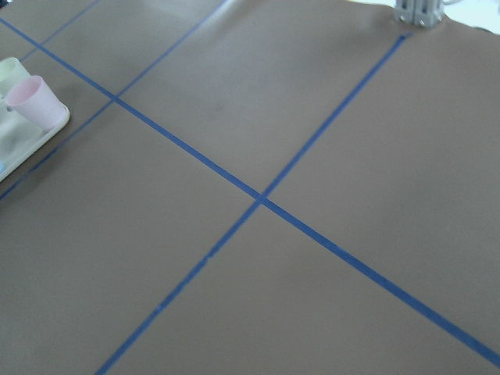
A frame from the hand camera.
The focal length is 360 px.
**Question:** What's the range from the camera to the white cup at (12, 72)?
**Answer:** Seen from the camera, the white cup at (12, 72) lies at a depth of 27 in.

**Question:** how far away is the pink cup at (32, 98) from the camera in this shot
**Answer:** The camera is separated from the pink cup at (32, 98) by 25 in.

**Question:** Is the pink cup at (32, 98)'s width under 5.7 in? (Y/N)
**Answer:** Y

